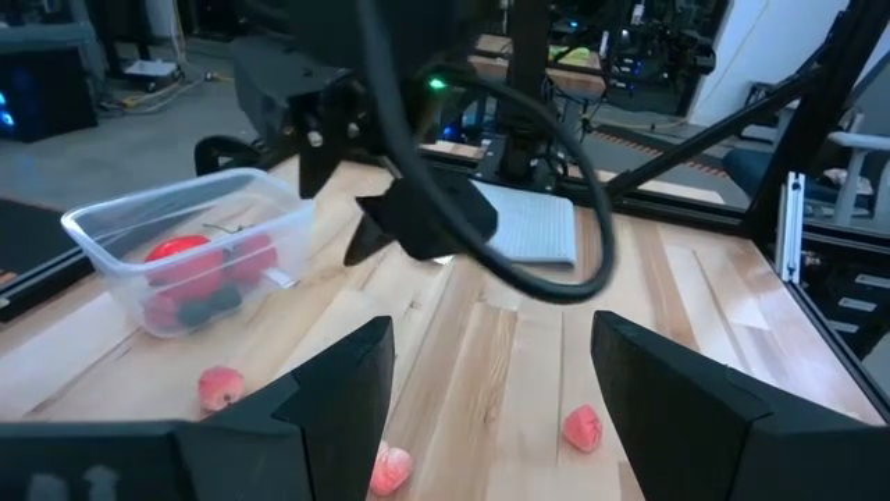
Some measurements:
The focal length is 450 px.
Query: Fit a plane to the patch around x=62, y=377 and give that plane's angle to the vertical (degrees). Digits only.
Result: 90
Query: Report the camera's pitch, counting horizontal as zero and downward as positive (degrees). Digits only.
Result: 32
